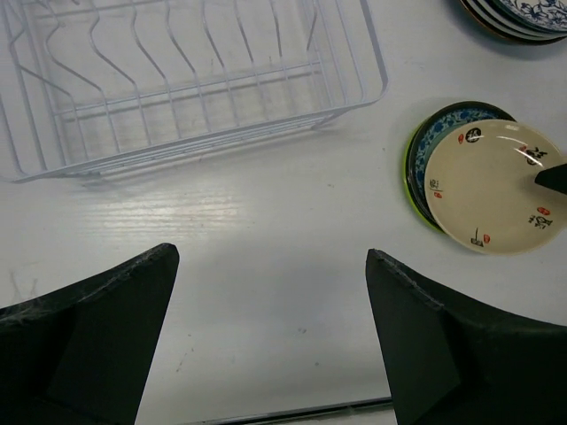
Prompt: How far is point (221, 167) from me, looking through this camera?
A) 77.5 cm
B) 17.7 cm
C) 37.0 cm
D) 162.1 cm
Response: C

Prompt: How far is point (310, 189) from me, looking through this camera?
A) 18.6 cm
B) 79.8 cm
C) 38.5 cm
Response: C

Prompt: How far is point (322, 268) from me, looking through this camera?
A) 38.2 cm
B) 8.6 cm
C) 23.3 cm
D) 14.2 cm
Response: A

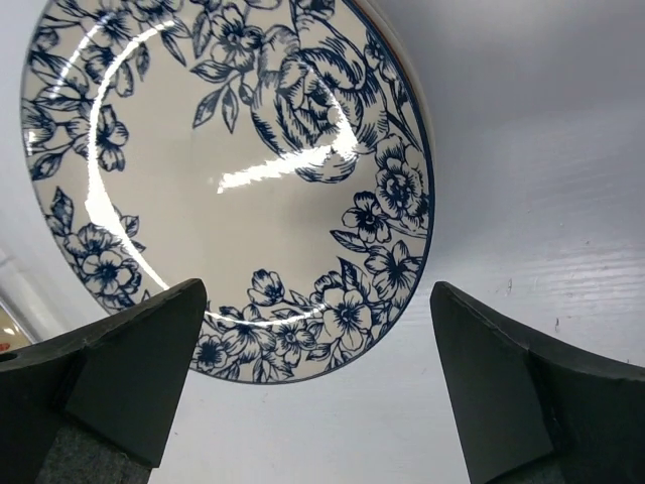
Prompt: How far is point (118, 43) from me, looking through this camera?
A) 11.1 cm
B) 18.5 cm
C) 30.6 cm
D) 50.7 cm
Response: B

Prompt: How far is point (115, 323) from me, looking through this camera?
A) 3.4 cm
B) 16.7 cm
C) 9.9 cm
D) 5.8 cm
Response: C

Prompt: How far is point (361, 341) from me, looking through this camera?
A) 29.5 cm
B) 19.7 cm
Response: B

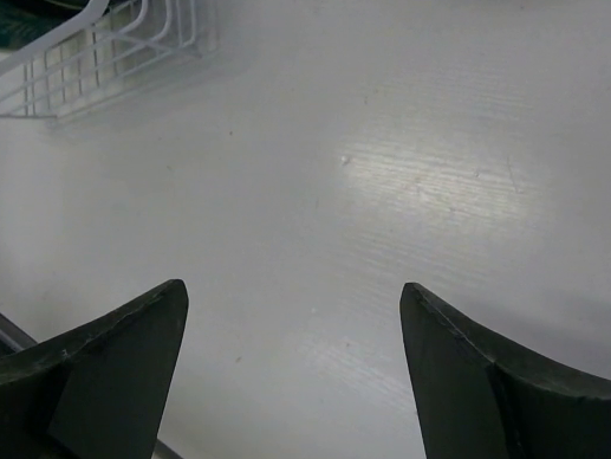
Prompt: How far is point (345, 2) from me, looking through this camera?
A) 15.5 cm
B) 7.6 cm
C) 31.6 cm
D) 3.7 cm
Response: C

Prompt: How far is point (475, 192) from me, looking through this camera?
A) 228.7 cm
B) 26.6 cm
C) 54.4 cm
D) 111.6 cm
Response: B

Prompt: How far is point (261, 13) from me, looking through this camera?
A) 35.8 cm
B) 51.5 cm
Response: A

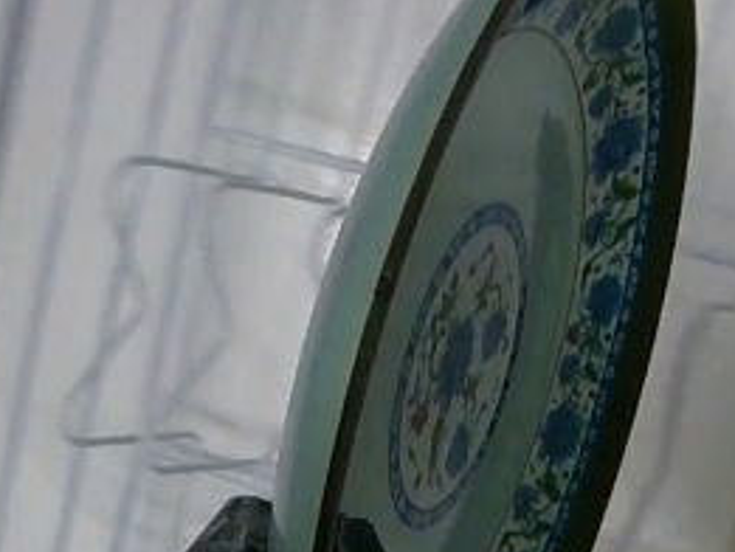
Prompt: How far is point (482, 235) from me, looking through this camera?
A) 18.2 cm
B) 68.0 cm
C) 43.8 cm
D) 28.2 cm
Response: A

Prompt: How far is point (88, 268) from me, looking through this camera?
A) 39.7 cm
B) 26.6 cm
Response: A

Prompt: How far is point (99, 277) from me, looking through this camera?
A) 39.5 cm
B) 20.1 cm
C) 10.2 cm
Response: A

